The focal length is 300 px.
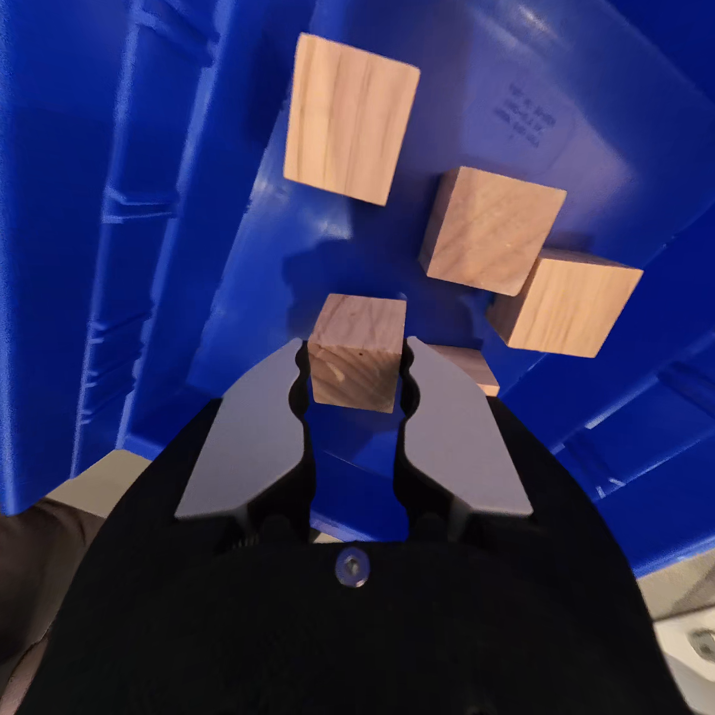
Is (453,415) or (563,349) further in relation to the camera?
(563,349)

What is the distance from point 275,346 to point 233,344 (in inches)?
1.07

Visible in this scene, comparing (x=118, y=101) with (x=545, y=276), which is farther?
(x=545, y=276)

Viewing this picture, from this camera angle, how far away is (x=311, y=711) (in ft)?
0.12

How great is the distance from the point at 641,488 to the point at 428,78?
0.591 ft

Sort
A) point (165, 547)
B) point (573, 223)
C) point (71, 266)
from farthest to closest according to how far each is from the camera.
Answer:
1. point (573, 223)
2. point (71, 266)
3. point (165, 547)

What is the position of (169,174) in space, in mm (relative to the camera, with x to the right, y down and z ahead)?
(-61, -59, 97)

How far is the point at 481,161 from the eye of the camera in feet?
0.44

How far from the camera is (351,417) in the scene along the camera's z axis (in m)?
0.21

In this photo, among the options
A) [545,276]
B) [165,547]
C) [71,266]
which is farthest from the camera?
[545,276]

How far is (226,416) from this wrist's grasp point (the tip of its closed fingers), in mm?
73

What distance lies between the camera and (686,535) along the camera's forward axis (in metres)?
0.10

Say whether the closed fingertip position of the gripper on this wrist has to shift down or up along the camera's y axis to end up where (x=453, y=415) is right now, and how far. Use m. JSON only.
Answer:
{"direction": "down", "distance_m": 0.023}

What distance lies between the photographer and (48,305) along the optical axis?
0.09m

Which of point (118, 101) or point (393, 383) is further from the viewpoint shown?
point (393, 383)

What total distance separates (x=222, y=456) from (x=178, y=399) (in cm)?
15.2

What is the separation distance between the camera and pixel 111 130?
74 mm

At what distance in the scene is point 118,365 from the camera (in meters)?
0.13

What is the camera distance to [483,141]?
130 mm

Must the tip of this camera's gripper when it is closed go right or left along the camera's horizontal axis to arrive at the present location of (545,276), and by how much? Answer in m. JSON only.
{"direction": "right", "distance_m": 0.075}

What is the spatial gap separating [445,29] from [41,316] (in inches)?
6.69

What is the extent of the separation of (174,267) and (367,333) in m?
0.09

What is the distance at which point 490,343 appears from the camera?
176mm

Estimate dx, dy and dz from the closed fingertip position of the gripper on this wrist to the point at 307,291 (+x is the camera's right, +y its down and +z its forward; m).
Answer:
(-0.027, -0.031, 0.024)

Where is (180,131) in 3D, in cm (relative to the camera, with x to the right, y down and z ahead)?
(-5.4, -6.9, 9.2)

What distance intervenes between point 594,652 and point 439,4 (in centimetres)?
18.5

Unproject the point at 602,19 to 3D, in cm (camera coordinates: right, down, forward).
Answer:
(8.9, -12.3, 10.9)
